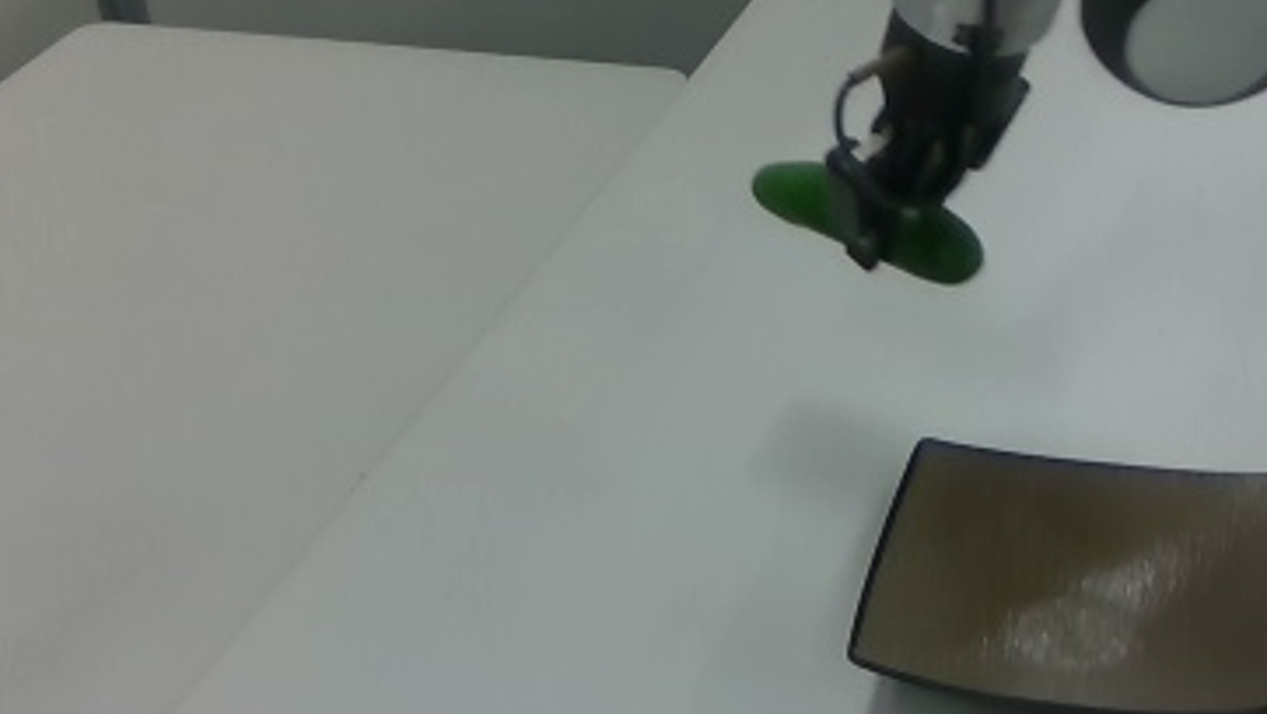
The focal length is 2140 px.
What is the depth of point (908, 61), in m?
1.09
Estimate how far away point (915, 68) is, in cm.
108.9
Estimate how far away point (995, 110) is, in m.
1.11
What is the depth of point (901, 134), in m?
1.12
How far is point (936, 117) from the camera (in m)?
1.10
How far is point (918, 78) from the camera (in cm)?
109.2
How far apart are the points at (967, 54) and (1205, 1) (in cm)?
18.3
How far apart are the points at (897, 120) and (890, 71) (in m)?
0.03
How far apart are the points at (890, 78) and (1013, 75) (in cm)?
6.3
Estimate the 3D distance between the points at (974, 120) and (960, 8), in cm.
8.1
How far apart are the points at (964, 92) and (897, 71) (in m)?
0.04
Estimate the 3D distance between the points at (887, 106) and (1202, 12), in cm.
23.5
